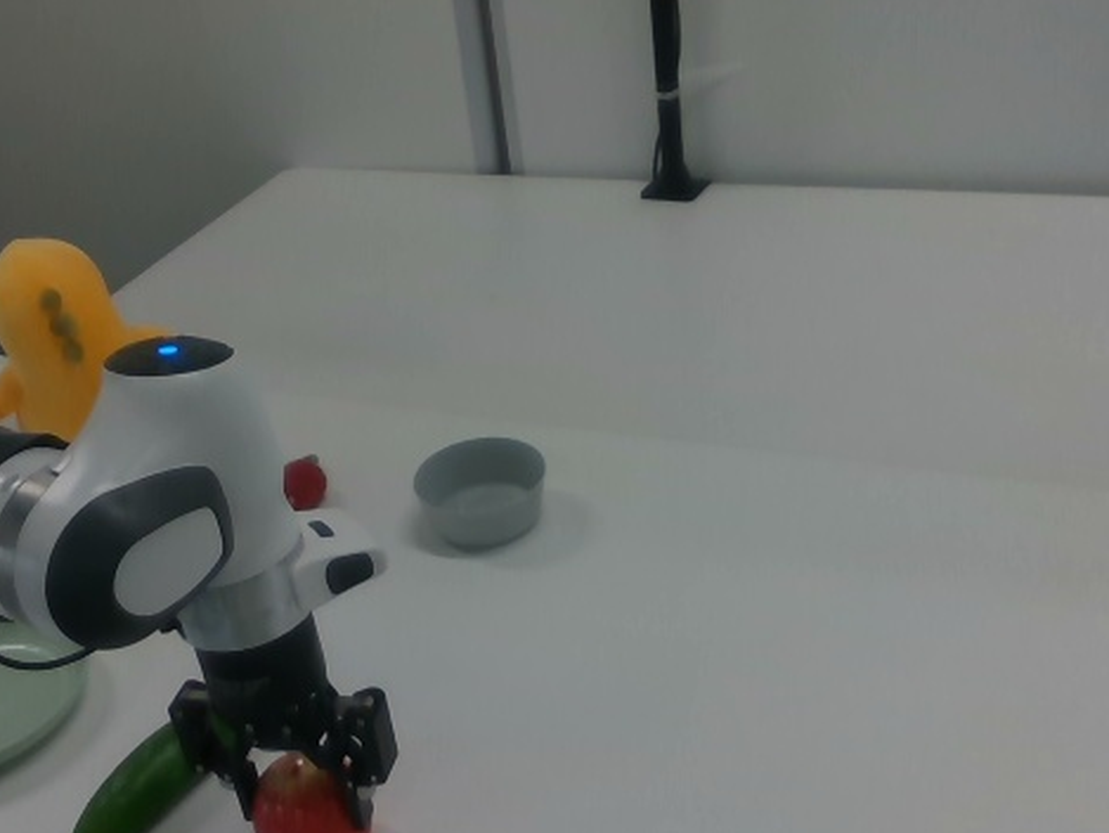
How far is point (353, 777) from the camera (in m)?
0.911
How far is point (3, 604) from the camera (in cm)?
74.4
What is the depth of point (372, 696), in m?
0.892
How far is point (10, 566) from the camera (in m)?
0.724
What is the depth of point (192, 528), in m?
0.747
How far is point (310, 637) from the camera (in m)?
0.875
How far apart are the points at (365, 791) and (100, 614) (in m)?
0.268
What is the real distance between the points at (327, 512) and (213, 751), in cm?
18.7
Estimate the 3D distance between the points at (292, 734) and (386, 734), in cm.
6.0
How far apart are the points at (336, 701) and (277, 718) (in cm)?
4.0
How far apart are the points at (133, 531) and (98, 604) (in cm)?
4.1
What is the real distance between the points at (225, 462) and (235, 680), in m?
0.150
